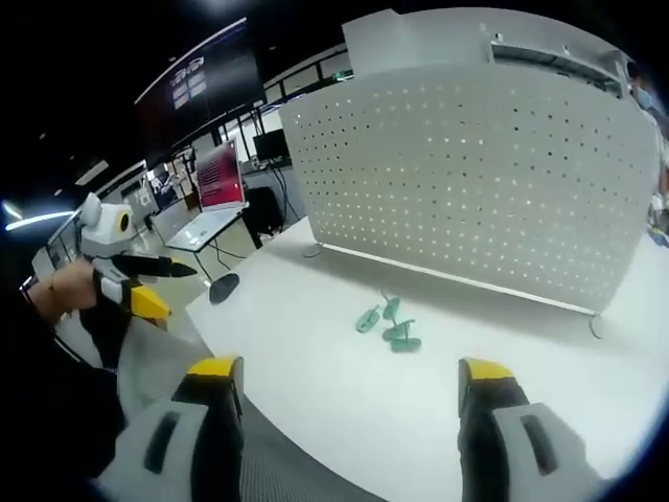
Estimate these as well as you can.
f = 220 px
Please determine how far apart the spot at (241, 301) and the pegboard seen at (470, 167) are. Approx. 51.6 cm.
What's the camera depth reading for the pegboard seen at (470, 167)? Approx. 26.0 cm.
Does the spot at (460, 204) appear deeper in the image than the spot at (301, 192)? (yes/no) No.
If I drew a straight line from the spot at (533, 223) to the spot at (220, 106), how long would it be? Approx. 81.0 cm.
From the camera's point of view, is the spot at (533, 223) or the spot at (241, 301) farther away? The spot at (241, 301).
